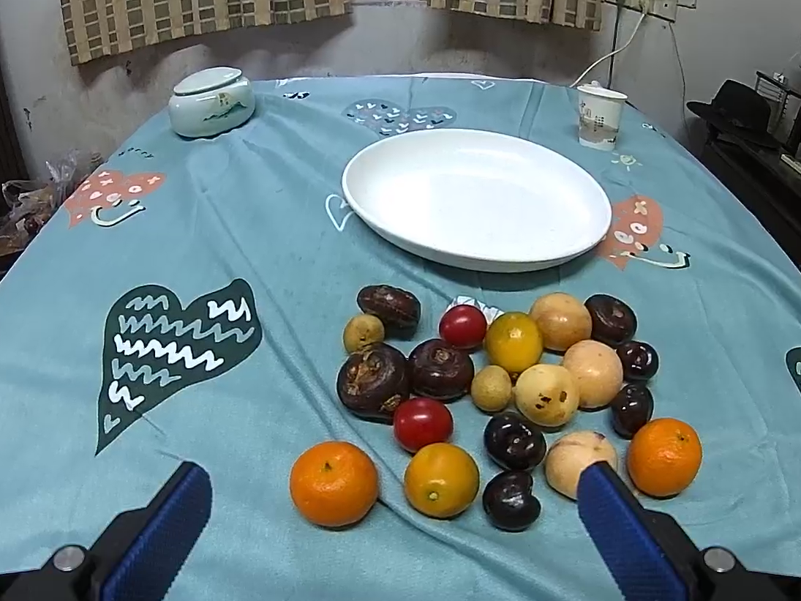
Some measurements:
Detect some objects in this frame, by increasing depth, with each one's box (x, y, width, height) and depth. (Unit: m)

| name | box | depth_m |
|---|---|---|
| black shiny plum | [482, 471, 59, 61] | 0.209 |
| small yellow fruit | [544, 431, 74, 68] | 0.220 |
| black shiny plum | [484, 412, 62, 59] | 0.227 |
| red cherry tomato | [393, 397, 61, 56] | 0.238 |
| small yellow fruit | [515, 364, 64, 63] | 0.239 |
| black shiny plum | [610, 383, 44, 56] | 0.242 |
| dark brown water chestnut | [336, 343, 74, 79] | 0.257 |
| small yellow fruit | [562, 340, 62, 69] | 0.258 |
| small yellow fruit | [470, 365, 43, 48] | 0.259 |
| dark brown water chestnut | [408, 339, 67, 61] | 0.267 |
| black shiny plum | [615, 340, 44, 41] | 0.268 |
| small yellow fruit | [343, 314, 43, 40] | 0.289 |
| red cherry tomato | [439, 305, 49, 45] | 0.291 |
| dark brown water chestnut | [357, 285, 64, 51] | 0.294 |
| black shiny plum | [584, 294, 53, 53] | 0.298 |
| white oval plate | [342, 129, 270, 143] | 0.428 |
| white paper cup | [577, 82, 50, 69] | 0.499 |
| white ceramic jar | [168, 67, 87, 71] | 0.545 |

